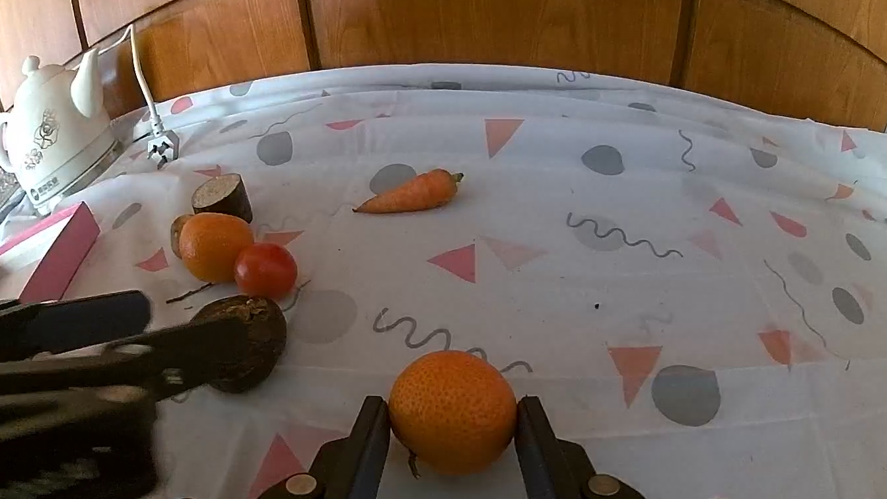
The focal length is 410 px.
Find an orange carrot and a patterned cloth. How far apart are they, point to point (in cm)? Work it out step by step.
Orange carrot: pixel (428, 190), depth ≈ 22.0 cm
Patterned cloth: pixel (707, 283), depth ≈ 18.0 cm
Gap across the image ≈ 15.4 cm
Depth gap = 22.0 − 18.0 = 4.0 cm
Straight-line distance = √(gap across the image² + depth gap²) = √(15.4² + 4.0²) = 15.9 cm
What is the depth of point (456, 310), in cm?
17.4
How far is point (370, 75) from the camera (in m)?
0.358
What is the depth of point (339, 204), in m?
0.233
